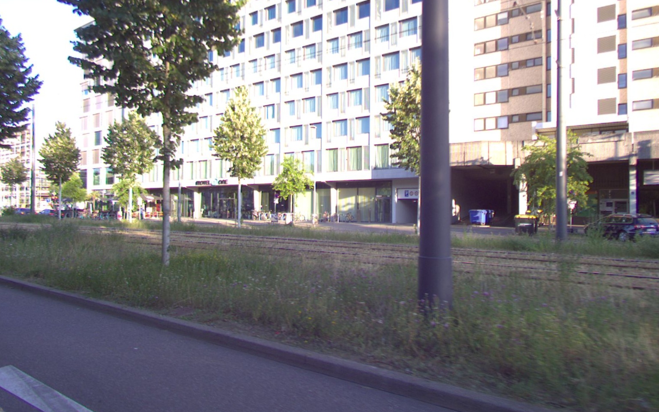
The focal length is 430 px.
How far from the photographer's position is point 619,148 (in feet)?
95.1

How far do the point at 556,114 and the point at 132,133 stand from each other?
978 inches

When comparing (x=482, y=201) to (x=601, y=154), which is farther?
(x=482, y=201)

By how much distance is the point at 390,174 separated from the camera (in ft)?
131

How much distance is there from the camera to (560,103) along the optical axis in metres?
13.8

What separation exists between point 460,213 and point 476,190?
6.35m

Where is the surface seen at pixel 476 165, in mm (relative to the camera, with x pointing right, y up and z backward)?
(13130, 3487, -38067)

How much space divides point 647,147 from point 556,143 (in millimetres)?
19746

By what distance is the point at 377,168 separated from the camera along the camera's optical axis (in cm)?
4117

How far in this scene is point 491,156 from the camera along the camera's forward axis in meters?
32.6

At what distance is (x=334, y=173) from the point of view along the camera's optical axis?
43510 mm

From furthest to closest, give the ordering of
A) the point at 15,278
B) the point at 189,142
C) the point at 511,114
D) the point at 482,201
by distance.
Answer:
the point at 189,142 → the point at 482,201 → the point at 511,114 → the point at 15,278

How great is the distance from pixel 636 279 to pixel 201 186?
173 ft

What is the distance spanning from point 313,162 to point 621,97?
3004 centimetres

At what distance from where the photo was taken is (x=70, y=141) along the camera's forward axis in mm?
33879

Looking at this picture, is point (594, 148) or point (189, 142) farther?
point (189, 142)

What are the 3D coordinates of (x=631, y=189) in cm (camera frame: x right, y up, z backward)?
(2444, 126, -3453)

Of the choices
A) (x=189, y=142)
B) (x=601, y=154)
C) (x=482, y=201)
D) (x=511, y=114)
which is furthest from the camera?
(x=189, y=142)

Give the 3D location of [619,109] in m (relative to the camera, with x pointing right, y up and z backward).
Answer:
(28.25, 9.11, -41.44)

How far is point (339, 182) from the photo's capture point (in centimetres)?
4577

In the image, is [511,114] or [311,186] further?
[511,114]

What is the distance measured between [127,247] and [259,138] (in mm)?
12087

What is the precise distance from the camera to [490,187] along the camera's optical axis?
176ft
